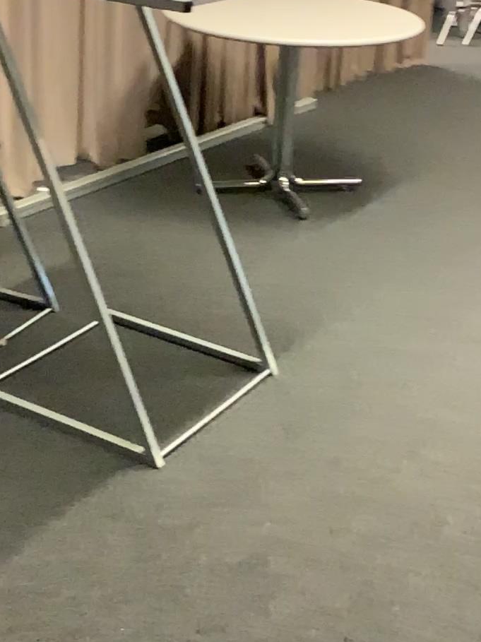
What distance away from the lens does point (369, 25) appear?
122 inches

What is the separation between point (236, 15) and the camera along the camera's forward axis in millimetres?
2733

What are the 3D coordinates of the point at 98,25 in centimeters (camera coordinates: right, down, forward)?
(-58, -121, 452)

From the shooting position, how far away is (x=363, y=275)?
3816mm

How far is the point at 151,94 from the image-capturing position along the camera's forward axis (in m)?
4.79

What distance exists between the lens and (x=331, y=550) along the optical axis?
2.46 metres

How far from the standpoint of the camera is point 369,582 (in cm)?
237

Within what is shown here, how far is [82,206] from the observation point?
14.0 feet

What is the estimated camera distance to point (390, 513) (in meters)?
2.60

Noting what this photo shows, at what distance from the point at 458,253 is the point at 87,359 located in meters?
1.55

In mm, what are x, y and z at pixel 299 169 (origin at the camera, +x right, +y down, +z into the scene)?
(254, -648, 4783)

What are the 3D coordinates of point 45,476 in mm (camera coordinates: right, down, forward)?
(-448, 355, 2614)

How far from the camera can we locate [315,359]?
10.6 ft
